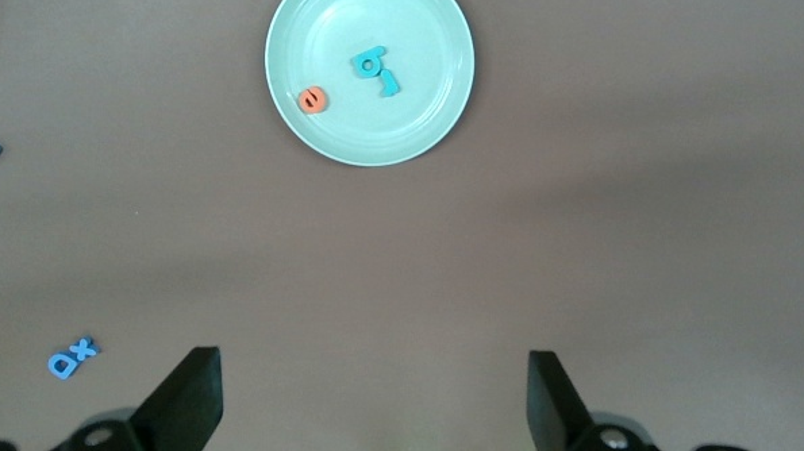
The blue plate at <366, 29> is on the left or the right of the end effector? Left
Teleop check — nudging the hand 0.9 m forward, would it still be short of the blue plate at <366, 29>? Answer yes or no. No
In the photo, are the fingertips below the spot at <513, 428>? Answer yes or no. No
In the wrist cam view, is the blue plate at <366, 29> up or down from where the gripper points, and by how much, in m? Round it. Up 0.16 m
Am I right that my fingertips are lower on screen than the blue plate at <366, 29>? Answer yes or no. Yes
